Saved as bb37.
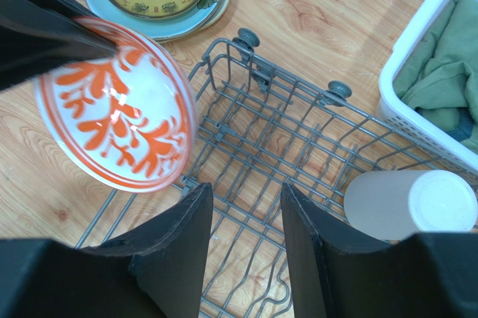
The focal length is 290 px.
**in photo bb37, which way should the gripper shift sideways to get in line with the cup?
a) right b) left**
a

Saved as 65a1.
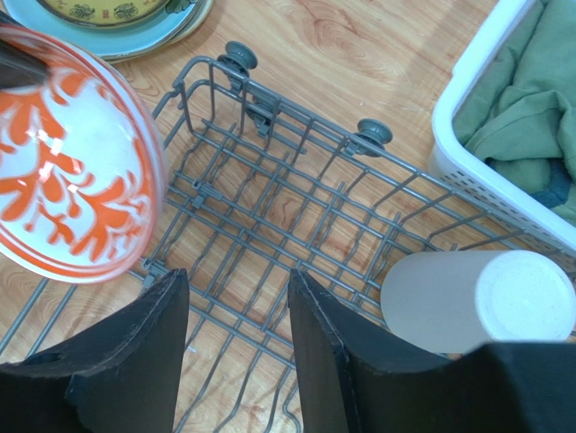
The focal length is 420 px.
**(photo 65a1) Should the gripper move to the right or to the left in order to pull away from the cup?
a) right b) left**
b

